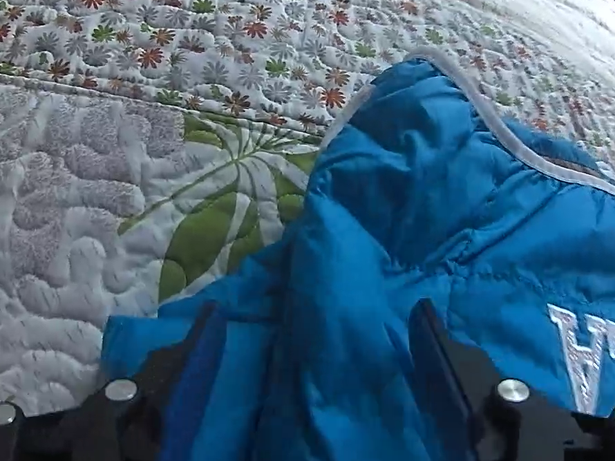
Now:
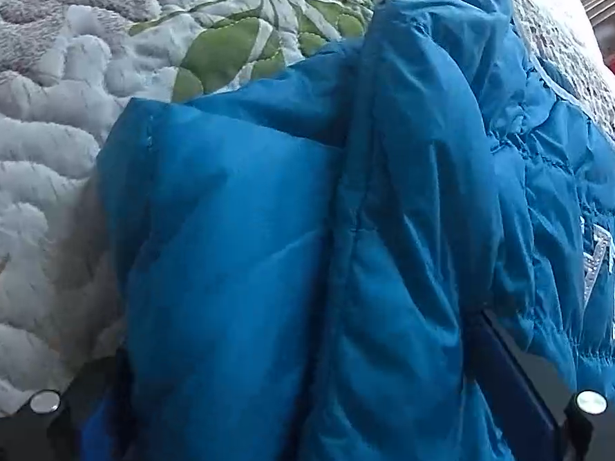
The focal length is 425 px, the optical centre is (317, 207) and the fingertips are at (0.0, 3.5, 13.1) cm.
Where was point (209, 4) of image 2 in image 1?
[188, 187]
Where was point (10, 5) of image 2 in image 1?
[20, 213]
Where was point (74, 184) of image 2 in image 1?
[88, 369]
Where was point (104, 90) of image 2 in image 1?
[103, 290]
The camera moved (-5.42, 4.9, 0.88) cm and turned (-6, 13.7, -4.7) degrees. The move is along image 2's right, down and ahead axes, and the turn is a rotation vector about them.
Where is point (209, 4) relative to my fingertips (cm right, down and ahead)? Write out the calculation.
Match in image 1: (188, 187)
Lens distortion: large, but it mostly cancels out here
With the camera's turn undone = (188, 187) rotated by (6, -13.7, 4.7) degrees = (68, 121)
Disparity in x = 68 − 209 = -141 px
Pixels from centre = 68 − 317 = -249 px
Depth = (focal length × move right − pixels from centre × move ahead) ÷ disparity = (425 × (-5.42) − (-249) × 0.88) ÷ (-141) = (-2303.5 − (-219.12)) ÷ (-141) = -2084.38 ÷ (-141) = 14.8 cm
Right of the camera ≈ -4.2 cm
Down from the camera ≈ -7.9 cm
From the fingertips = (right, down, depth) − fingertips = (-4.2, -7.9, 14.8) − (0.0, 3.5, 13.1) = (-4.2, -11.4, 1.7) cm
Between the fingers? no
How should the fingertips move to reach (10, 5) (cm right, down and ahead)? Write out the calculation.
Match in image 1: (20, 213)
Lens distortion: large, but it mostly cancels out here
With the camera's turn undone = (20, 213) rotated by (6, -13.7, 4.7) degrees = (-167, 129)
Disparity in x = -167 − 10 = -177 px
Pixels from centre = -167 − 317 = -484 px
Depth = (focal length × move right − pixels from centre × move ahead) ÷ disparity = (425 × (-5.42) − (-484) × 0.88) ÷ (-177) = (-2303.5 − (-425.92)) ÷ (-177) = -1877.58 ÷ (-177) = 10.6 cm
Right of the camera ≈ -10.6 cm
Down from the camera ≈ -7.0 cm
From the fingertips = (right, down, depth) − fingertips = (-10.6, -7.0, 10.6) − (0.0, 3.5, 13.1) = (-10.6, -10.5, -2.5) cm
Between the fingers? no
